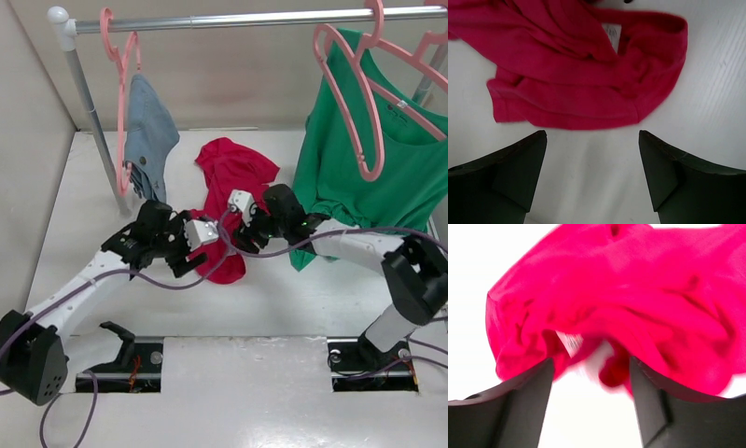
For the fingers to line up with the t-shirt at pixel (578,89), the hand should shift 1.8 centimetres to the left.
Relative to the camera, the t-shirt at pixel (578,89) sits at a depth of 21.9 centimetres.
